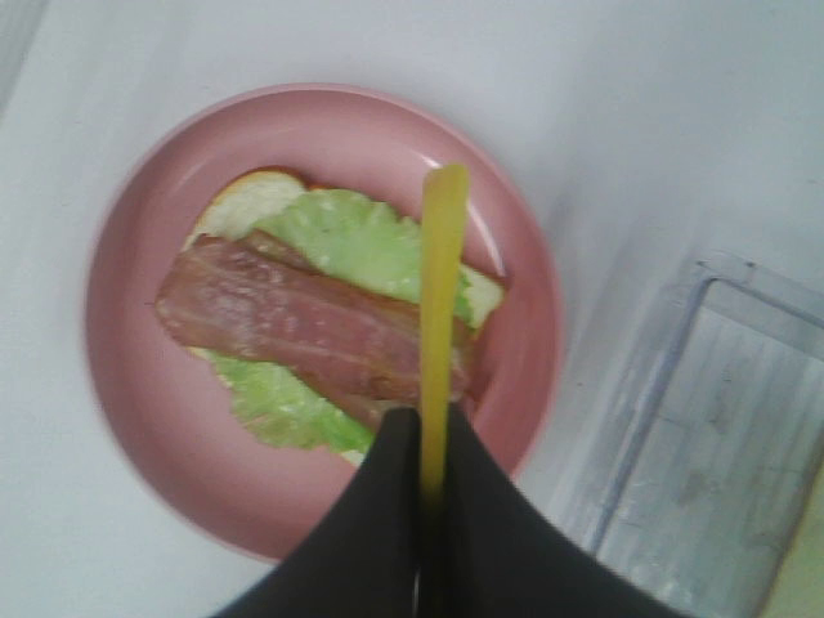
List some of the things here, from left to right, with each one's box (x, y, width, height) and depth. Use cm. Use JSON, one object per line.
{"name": "pink plate", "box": [86, 84, 475, 473], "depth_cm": 29.4}
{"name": "bacon strip", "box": [154, 232, 317, 194], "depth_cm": 26.5}
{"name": "bread slice", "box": [183, 169, 123, 79], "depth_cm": 28.1}
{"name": "green lettuce leaf", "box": [203, 189, 300, 265], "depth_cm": 27.8}
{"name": "gray tray", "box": [585, 255, 239, 363], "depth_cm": 31.7}
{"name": "bread slice", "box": [760, 465, 64, 153], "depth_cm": 30.5}

